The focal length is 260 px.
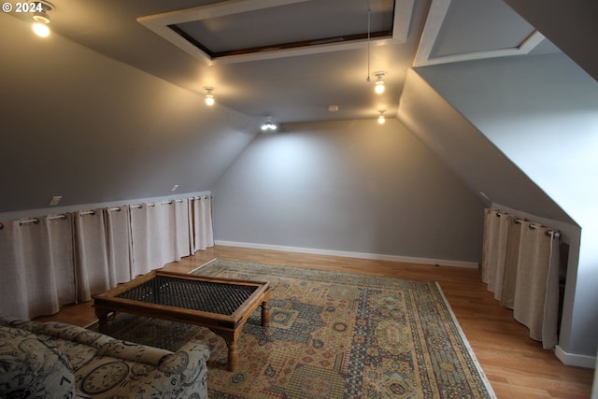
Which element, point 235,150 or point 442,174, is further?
point 235,150

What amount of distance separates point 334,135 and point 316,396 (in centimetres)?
380

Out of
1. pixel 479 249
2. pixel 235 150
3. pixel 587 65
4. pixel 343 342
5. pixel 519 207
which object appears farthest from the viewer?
pixel 235 150

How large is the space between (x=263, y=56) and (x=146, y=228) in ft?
10.3

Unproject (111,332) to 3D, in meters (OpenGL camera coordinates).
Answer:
(-1.77, -1.26, -2.42)

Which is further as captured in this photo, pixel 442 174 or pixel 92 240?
pixel 442 174

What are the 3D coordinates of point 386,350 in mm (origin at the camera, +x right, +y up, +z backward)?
(748, -1296, -2188)

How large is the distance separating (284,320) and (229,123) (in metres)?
2.88

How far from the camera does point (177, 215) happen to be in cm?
441

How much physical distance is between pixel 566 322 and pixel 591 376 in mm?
361

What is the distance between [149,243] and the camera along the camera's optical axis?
155 inches

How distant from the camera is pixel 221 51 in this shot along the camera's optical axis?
208 cm

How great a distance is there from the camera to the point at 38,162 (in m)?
2.28

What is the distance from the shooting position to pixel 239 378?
74.7 inches

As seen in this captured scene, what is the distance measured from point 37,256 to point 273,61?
3.13 metres

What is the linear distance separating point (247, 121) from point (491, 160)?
3.34 m

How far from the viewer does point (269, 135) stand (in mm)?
4906

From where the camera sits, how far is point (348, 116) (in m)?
4.18

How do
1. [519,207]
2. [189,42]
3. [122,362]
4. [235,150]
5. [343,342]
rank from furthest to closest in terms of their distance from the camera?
[235,150] → [519,207] → [343,342] → [189,42] → [122,362]

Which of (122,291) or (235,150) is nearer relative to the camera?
(122,291)

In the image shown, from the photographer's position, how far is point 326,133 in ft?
15.1

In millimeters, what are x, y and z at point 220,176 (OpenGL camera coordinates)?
(-1605, 480, -5254)

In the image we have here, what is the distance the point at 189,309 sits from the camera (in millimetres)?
2096
